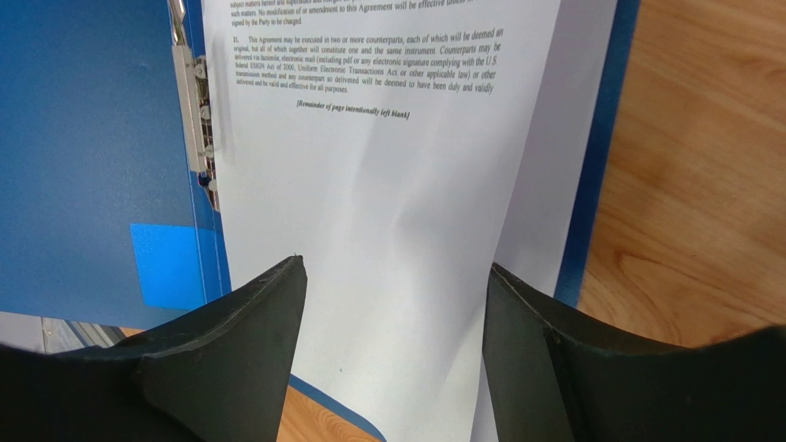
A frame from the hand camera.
Does the white page at (369, 192) lie closer than 10 centimetres to the tips of the claw?

yes

